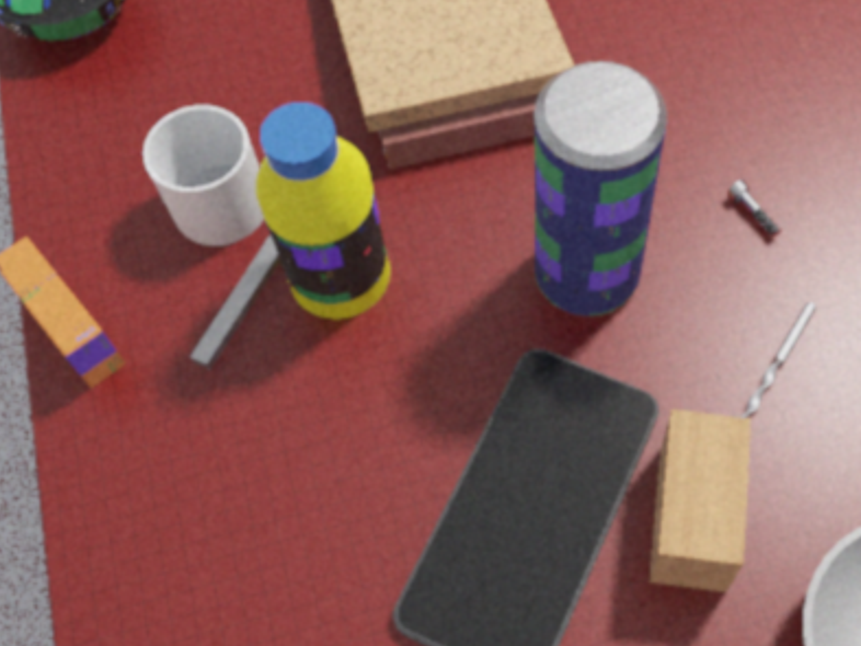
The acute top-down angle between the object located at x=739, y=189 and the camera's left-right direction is 57 degrees.
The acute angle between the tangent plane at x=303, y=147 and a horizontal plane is 1 degree.
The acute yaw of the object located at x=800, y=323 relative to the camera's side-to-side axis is 56 degrees.
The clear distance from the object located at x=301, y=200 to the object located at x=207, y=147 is 27 mm.
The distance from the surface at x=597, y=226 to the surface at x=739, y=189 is 129 mm.
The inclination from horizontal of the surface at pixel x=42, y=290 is 0 degrees.
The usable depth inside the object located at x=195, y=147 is 49 mm.
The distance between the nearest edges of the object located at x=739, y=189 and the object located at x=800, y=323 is 39 mm.
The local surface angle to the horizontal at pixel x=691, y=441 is 0 degrees.
